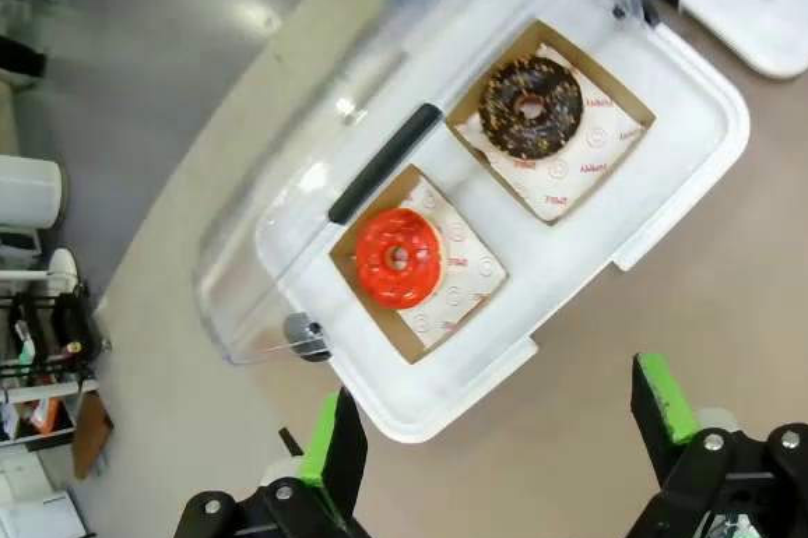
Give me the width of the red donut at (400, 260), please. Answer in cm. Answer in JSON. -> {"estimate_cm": 8.5}
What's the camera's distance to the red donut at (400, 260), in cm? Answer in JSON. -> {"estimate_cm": 47.6}
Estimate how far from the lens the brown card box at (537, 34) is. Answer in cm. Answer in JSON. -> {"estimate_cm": 43.5}
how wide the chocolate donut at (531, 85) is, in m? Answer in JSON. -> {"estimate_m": 0.090}
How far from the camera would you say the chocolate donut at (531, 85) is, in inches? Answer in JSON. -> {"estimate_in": 16.8}
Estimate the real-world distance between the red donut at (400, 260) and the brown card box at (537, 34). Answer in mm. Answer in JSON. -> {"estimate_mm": 246}
